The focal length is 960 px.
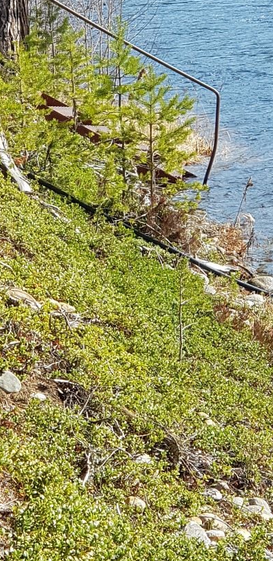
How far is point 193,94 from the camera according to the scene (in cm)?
1845

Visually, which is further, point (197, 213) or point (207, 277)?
point (197, 213)

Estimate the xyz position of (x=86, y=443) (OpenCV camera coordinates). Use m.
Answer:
(-0.23, 0.75, 4.54)

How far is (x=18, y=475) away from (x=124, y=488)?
2.38 ft

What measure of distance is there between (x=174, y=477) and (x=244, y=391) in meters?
1.71

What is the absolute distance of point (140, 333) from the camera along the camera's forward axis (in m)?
6.21

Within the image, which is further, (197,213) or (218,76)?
(218,76)

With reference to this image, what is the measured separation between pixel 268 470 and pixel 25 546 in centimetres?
247

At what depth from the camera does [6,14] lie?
8.11 meters

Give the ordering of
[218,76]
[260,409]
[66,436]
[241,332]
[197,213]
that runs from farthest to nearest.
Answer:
[218,76], [197,213], [241,332], [260,409], [66,436]

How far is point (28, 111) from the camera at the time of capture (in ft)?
25.2

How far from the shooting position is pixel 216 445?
17.9 feet

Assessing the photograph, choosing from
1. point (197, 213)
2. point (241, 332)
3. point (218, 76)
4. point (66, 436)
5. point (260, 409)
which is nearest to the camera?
point (66, 436)

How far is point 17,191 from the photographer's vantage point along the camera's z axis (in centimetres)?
693

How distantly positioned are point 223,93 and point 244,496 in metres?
14.6

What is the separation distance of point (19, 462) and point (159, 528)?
0.72 m

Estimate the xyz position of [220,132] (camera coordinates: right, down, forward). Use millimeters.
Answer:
(1454, -2573, 16740)

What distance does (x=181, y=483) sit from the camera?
483 cm

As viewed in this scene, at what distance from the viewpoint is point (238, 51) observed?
23141 mm

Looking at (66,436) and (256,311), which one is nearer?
(66,436)

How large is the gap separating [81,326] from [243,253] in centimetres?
566

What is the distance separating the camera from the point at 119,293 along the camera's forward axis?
664 cm

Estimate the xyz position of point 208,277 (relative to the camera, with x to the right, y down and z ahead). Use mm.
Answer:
(656, -36, 8948)
